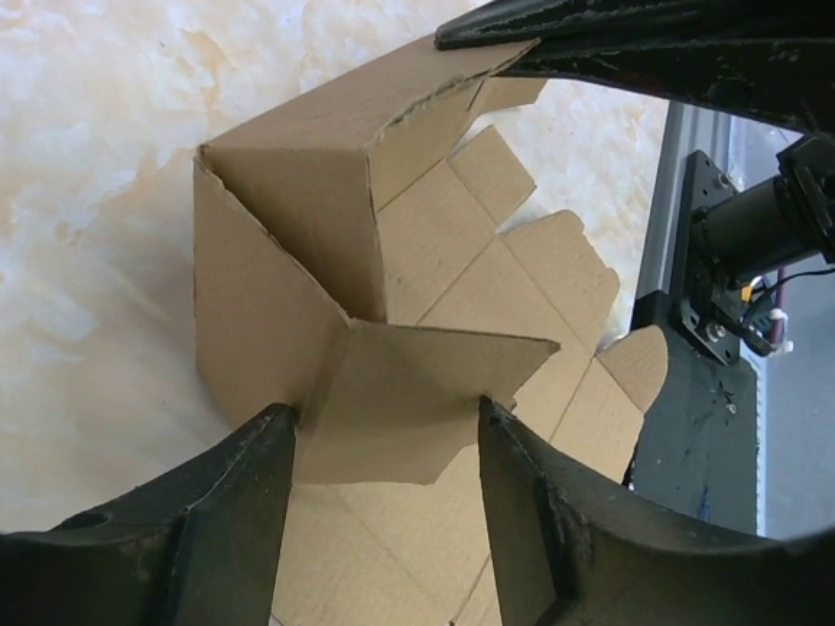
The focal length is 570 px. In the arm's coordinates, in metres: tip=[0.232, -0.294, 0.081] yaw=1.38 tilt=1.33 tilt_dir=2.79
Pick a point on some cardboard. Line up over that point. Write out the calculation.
Cardboard: pixel (367, 299)
Going straight down, the gripper lands at: (383, 416)
Error right in the image ≈ -0.023 m
Error up in the image ≈ 0.013 m
Image right, in the arm's axes = (cos(yaw), sin(yaw)) = (cos(1.38), sin(1.38)) = (0.190, 0.982)
Image up, in the arm's axes = (-sin(yaw), cos(yaw)) = (-0.982, 0.190)
Move = error right · image right + error up · image up = -0.023 · (0.190, 0.982) + 0.013 · (-0.982, 0.190) = (-0.017, -0.020) m
Goal = tip + move = (0.232, -0.294) + (-0.017, -0.020) = (0.215, -0.314) m
Length of the move = √((-0.017)² + (-0.020)²) = 0.026 m
Lined up already (within 0.02 m)? 0.026 ≥ 0.02, so no
